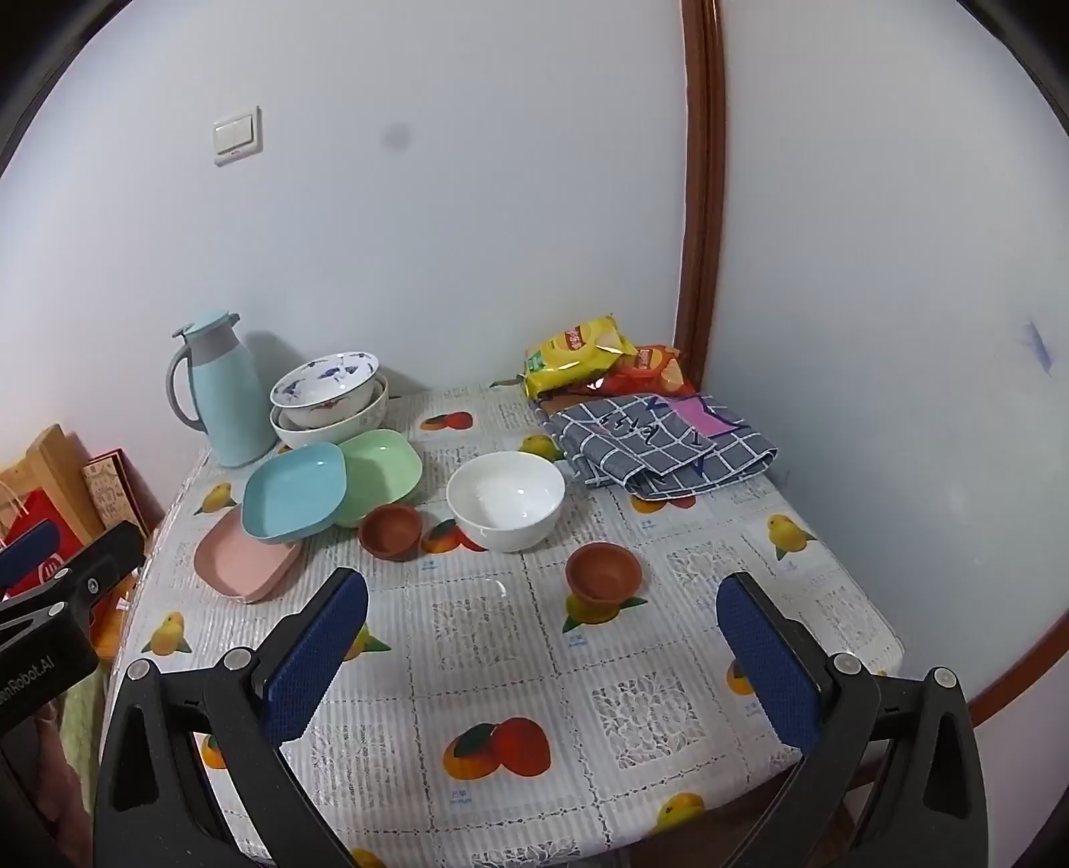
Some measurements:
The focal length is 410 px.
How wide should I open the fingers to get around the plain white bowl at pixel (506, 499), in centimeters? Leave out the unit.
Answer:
12.0
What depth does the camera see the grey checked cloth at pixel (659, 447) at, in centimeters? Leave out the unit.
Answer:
52.1
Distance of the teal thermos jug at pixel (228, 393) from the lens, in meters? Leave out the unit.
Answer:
0.481
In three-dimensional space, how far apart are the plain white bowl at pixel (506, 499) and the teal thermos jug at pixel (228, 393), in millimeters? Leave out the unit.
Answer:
455
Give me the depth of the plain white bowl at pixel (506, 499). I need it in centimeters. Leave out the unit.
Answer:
47.0
